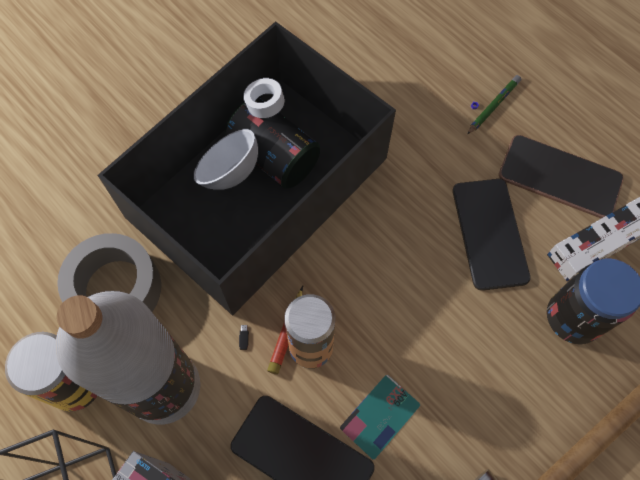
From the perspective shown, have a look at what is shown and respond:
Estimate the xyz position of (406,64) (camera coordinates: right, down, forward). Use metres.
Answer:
(0.127, -0.257, 0.975)

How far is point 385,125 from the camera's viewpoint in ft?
2.66

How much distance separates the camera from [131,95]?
95.3cm

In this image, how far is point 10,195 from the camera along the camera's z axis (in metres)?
0.89

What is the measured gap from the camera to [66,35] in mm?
993

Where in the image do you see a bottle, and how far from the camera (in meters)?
[125,356], 0.552 meters

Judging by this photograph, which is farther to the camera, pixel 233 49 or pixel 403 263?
pixel 233 49

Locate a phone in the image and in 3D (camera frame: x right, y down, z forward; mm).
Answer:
(490,235), at (221, -6, 863)

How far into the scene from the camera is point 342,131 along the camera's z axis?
928 mm

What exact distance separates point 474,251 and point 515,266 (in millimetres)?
54

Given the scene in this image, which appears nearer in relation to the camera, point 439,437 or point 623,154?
point 439,437

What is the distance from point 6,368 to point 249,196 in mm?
361

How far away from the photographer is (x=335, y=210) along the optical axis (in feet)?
2.90

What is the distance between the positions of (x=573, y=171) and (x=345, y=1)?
425mm

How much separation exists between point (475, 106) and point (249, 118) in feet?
1.08

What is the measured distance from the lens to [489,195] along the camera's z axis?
0.89 meters

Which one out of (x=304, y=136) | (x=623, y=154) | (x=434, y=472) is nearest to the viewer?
(x=434, y=472)

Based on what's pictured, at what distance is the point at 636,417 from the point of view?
30.05 inches

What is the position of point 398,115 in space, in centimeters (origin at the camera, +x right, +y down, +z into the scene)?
(11.1, -17.6, 94.2)
